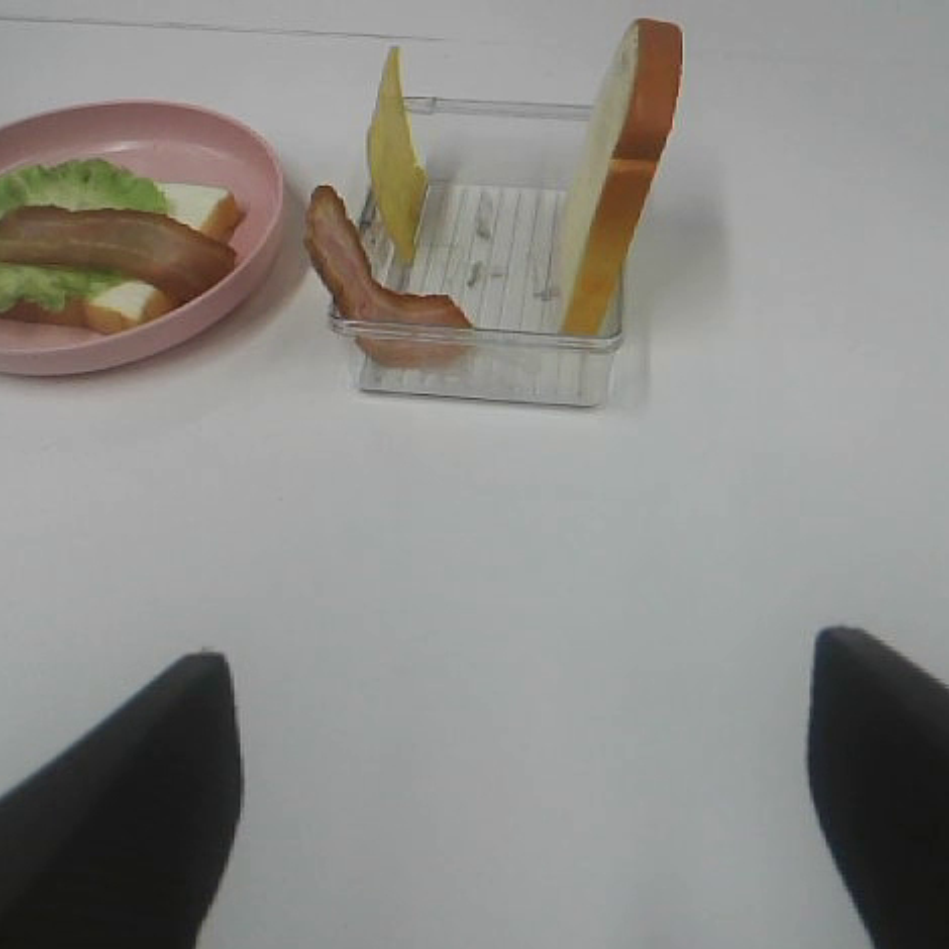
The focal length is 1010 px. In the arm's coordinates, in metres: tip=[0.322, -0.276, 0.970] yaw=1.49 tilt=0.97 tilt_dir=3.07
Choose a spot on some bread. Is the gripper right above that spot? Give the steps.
Bread: at (633, 120)
Going straight down, the gripper lands: below the image
Error right in the image ≈ 0.056 m
Error up in the image ≈ 0.303 m
Image right, in the arm's axes = (cos(yaw), sin(yaw)) = (cos(1.49), sin(1.49)) = (0.081, 0.997)
Image up, in the arm's axes = (-sin(yaw), cos(yaw)) = (-0.997, 0.081)
Move = error right · image right + error up · image up = 0.056 · (0.081, 0.997) + 0.303 · (-0.997, 0.081) = (-0.298, 0.080) m
Goal = tip + move = (0.322, -0.276) + (-0.298, 0.080) = (0.024, -0.196) m
Distance to move = √((-0.298)² + 0.080²) = 0.309 m
Lined up (within 0.02 m)? 0.309 ≥ 0.02, so no
